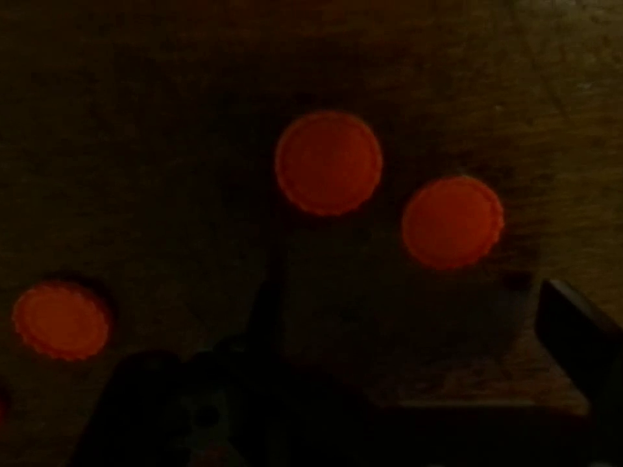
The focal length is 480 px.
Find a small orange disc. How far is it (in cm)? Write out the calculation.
Location: (60, 313)
Edges: (13, 312), (109, 327)
Span in pixels = √((109 - 13)² + (327 - 312)²) = 97 px
Actual span ≈ 3.2 cm
Depth = focal length · actual span / span in pixels = 480 · 3.2 / 97 = 15.8 cm
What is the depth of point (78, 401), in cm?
19.2
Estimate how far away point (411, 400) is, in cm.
19.3
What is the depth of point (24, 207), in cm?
14.9
